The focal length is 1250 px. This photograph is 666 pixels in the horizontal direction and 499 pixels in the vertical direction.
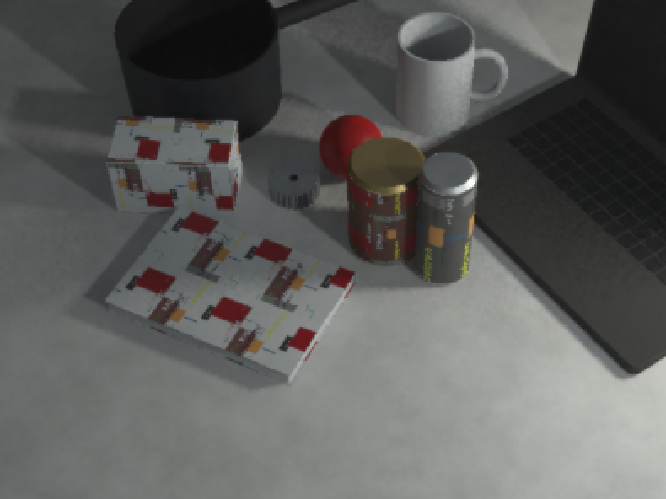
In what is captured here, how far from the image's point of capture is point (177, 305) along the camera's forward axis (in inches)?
46.51

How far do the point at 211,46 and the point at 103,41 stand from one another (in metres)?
0.125

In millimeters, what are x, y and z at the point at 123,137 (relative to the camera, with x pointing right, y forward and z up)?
(-205, 1249, 110)

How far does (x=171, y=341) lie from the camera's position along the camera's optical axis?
3.850 ft

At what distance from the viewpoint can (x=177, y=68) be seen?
4.656 feet

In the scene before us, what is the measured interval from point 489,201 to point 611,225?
0.124 meters

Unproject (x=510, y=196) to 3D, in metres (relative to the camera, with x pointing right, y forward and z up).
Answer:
(0.180, 1.269, 0.054)

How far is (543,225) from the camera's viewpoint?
1.242 m

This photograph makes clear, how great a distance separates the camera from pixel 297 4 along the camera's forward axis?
133.7cm

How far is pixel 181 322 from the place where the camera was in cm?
116.8

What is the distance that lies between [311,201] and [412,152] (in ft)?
0.494

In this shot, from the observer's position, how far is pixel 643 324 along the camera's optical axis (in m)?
1.157

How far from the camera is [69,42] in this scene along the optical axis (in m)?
1.457

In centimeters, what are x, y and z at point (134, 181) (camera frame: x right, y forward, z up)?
(-19.5, 124.6, 6.7)

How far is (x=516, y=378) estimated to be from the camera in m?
1.135
